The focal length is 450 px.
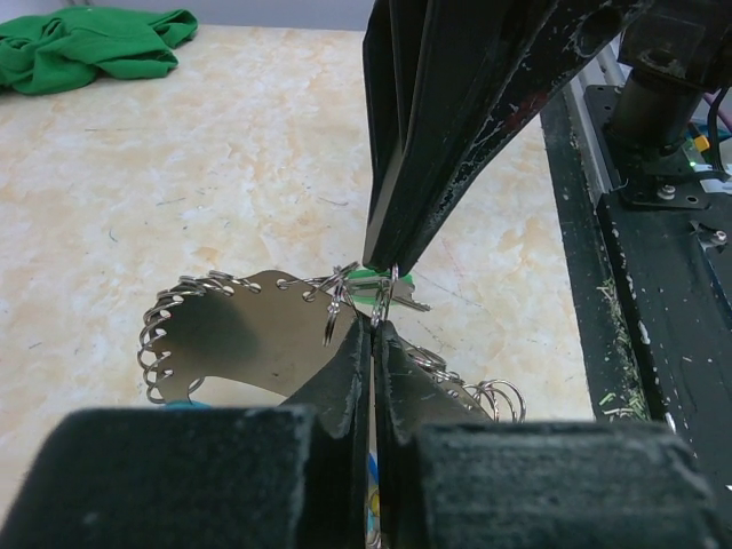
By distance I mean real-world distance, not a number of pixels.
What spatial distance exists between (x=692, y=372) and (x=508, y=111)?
260 millimetres

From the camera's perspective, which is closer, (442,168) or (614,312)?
(442,168)

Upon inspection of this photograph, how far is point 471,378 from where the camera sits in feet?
0.912

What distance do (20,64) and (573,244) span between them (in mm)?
593

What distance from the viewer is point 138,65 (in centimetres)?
51.6

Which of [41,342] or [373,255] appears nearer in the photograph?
[373,255]

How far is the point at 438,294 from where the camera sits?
0.320 m

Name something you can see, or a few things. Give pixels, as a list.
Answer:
- green-headed metal key (368, 278)
- silvery coiled keyring (164, 302)

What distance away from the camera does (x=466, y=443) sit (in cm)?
3.3

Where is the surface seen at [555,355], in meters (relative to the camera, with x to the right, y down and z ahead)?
(0.119, 0.052, 0.288)

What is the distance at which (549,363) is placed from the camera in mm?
284

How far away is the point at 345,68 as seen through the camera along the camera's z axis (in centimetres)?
54.3

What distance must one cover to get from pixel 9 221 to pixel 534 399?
434 mm

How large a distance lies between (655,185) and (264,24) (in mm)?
553

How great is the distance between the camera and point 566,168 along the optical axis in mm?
438

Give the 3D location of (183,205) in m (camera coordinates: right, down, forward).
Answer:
(-0.162, -0.060, 0.384)

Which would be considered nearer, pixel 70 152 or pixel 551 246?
pixel 551 246

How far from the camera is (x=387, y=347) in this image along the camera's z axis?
11.8cm
